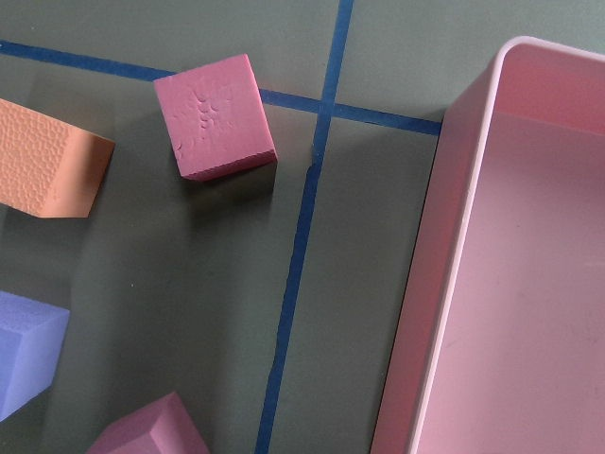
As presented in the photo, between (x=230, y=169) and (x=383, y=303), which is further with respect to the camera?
(x=383, y=303)

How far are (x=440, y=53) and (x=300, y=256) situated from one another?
0.18 meters

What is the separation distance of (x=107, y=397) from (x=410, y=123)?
310 mm

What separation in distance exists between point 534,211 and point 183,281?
270 mm

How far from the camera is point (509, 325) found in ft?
1.09

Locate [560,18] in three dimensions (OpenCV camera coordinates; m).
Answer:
(0.192, -0.155, 0.325)

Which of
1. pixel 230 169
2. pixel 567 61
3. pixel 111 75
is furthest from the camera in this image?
pixel 111 75

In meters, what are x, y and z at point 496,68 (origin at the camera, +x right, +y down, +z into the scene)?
(0.100, -0.081, 0.226)

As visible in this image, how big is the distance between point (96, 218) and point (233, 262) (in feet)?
0.35

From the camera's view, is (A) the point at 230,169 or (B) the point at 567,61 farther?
(A) the point at 230,169

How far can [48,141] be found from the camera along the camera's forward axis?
26.6cm

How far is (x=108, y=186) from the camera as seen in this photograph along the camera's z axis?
1.072 ft

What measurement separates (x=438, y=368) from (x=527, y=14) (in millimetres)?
274

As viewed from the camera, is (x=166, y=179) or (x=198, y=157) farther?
(x=166, y=179)

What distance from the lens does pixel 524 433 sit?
13.24 inches

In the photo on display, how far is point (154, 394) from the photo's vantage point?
334 millimetres

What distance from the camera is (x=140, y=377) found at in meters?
0.33

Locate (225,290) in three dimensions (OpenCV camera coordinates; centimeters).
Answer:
(-5.9, 4.9, 33.1)

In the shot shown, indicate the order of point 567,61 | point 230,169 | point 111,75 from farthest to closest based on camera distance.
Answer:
point 111,75, point 230,169, point 567,61

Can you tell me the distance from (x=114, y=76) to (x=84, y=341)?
0.20m

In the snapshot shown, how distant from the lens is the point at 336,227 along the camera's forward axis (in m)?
0.33

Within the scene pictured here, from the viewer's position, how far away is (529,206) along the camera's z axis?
0.33 metres

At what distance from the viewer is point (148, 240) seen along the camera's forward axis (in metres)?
0.33
